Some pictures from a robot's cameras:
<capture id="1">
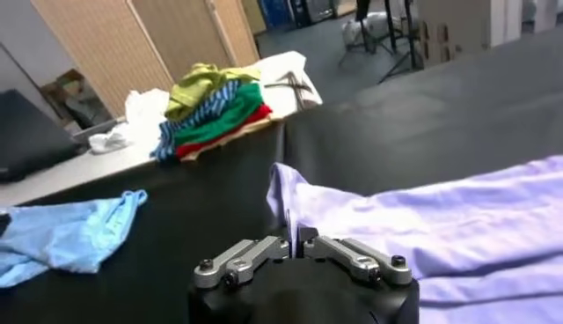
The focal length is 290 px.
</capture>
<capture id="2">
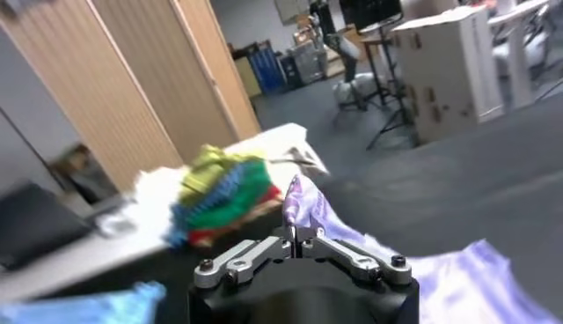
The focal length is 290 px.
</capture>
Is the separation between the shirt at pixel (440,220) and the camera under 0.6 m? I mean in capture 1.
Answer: yes
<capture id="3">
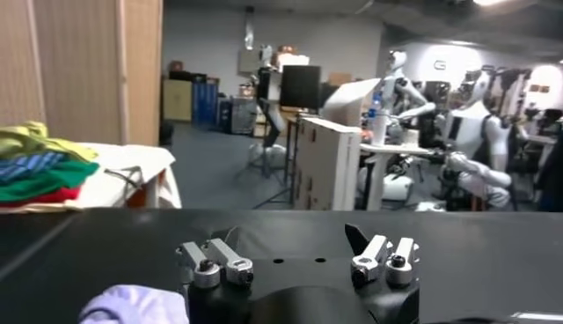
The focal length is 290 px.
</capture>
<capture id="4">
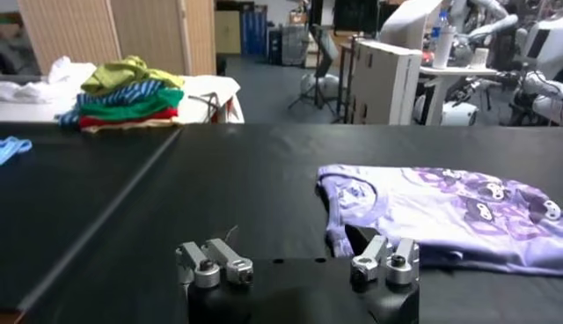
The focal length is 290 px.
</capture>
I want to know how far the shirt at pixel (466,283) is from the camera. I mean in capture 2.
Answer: ~0.305 m
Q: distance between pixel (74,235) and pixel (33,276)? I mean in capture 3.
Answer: ~0.103 m
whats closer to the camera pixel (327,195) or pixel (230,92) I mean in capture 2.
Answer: pixel (327,195)
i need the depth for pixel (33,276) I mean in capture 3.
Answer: ~0.370 m
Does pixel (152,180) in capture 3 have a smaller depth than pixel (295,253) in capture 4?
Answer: no
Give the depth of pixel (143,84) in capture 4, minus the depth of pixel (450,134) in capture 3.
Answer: -1.259 m
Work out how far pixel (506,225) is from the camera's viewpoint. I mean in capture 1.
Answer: ~0.257 m
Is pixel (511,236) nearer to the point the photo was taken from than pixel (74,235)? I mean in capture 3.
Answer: no
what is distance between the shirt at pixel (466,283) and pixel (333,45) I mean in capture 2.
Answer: ~3.289 m
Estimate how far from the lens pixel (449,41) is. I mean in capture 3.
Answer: ~6.091 m
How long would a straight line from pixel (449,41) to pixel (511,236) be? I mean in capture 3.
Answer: ~6.871 m
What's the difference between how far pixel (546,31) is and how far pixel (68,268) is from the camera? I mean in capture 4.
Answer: ~1.357 m
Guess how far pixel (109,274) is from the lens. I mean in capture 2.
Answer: ~0.674 m
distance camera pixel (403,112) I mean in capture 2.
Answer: ~2.270 m
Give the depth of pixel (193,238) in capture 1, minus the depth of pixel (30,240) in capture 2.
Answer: -0.532 m
